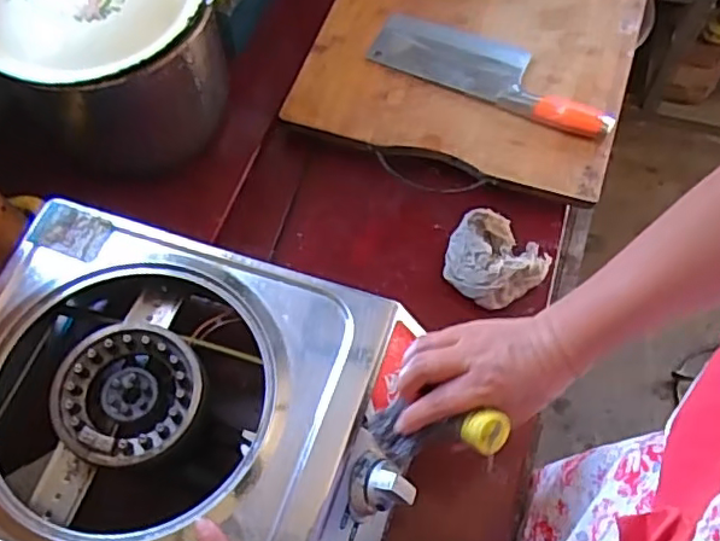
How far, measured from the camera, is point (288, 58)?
1.016 m

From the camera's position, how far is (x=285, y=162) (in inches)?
29.52

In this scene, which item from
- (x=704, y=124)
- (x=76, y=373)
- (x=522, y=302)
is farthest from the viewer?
(x=704, y=124)

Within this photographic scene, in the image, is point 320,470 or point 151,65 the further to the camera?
point 151,65

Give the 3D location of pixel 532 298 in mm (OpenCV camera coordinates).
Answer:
(183, 30, 705)

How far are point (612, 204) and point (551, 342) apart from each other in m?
1.112

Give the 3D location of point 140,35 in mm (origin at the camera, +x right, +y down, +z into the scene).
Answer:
(-197, -210, 636)

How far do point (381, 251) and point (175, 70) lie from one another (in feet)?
0.879

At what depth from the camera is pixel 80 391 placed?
54.0 centimetres

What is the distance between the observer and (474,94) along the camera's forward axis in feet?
2.513

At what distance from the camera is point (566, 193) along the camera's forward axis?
0.713m

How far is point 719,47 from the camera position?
55.58 inches

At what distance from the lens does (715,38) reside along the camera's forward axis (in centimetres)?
139.3

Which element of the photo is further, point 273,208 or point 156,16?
point 273,208

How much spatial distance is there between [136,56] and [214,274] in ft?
0.669

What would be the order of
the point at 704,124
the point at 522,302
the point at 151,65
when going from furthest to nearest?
the point at 704,124 > the point at 522,302 > the point at 151,65

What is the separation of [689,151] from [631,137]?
5.55 inches

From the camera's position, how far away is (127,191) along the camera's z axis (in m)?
0.784

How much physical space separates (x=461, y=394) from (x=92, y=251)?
13.37 inches

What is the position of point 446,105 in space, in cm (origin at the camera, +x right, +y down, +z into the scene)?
(9.8, -18.2, 76.2)

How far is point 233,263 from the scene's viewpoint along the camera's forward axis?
1.933 feet

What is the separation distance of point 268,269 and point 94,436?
0.622 ft

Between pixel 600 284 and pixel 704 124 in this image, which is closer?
pixel 600 284
